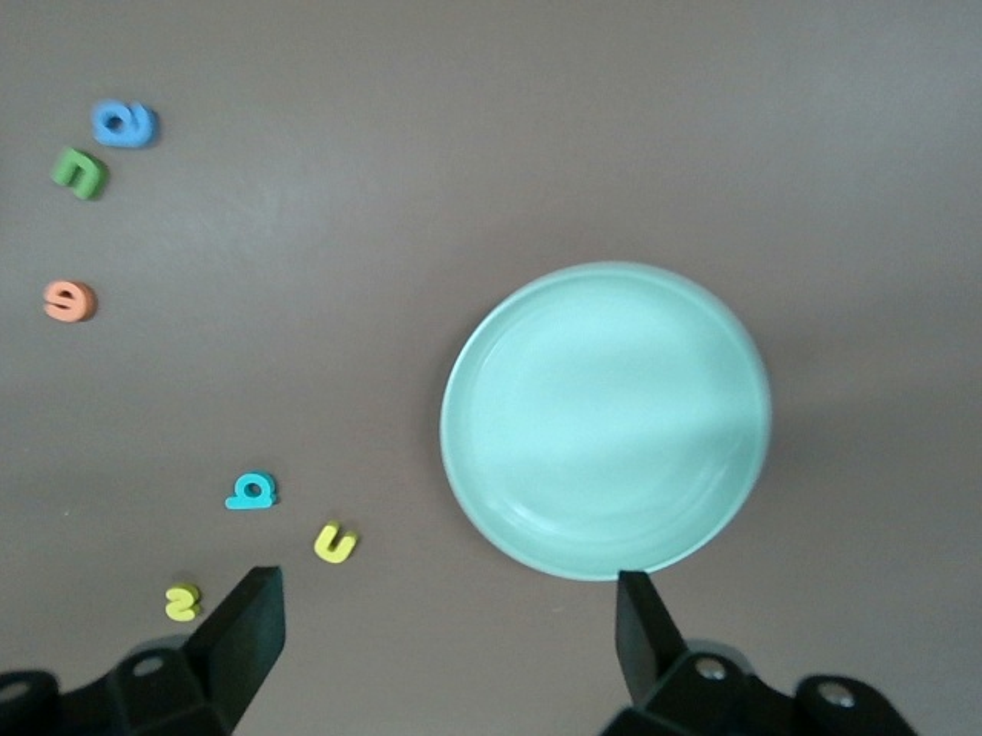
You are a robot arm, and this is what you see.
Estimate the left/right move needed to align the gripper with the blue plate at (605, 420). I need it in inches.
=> Right: 3.3 inches.
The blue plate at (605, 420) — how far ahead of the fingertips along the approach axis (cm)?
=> 22.0 centimetres.
